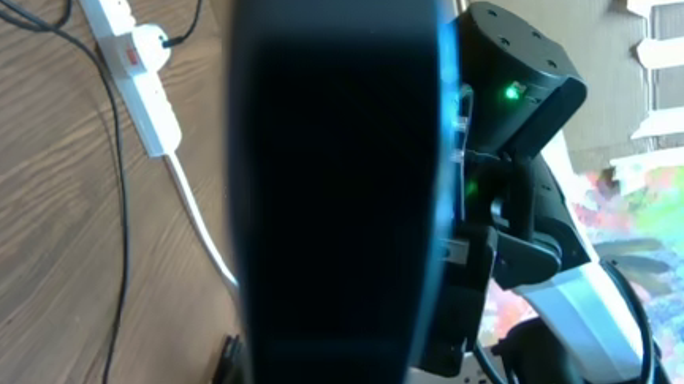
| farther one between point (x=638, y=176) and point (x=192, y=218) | point (x=638, y=176) |
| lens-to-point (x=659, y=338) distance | 49.0 inches |
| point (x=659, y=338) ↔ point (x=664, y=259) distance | 8.9 inches |
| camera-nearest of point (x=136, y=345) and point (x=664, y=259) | point (x=136, y=345) |
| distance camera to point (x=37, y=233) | 16.1 inches |
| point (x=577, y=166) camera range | 41.1 inches |
